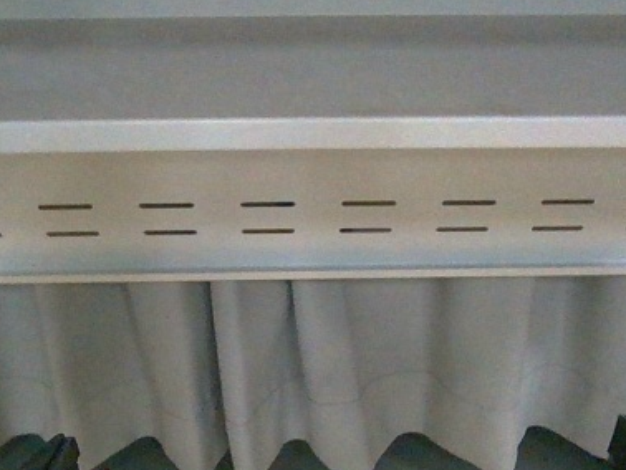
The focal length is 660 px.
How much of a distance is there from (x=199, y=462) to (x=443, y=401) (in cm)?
28.5

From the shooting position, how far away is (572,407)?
735 millimetres

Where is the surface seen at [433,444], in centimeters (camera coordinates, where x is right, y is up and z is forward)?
(15.2, -26.6, 83.0)

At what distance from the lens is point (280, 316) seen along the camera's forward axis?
0.692 metres

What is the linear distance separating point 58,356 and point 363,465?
365 mm

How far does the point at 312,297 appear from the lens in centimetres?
66.3

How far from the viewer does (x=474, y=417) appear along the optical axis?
0.713 meters

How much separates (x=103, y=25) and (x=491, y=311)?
46.3cm

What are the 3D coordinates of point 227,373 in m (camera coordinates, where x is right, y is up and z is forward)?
(-0.089, -0.144, 0.674)

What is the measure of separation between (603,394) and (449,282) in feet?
0.674

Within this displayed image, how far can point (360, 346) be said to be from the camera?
28.97 inches

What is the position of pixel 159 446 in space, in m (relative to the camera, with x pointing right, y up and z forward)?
(-0.195, -0.269, 0.810)

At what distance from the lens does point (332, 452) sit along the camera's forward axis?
0.724m

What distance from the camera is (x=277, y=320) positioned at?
2.289ft

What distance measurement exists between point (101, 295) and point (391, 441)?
1.235 ft

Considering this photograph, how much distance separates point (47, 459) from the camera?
85 mm

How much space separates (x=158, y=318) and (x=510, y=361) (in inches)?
14.62

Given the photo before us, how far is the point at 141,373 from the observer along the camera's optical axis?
746mm
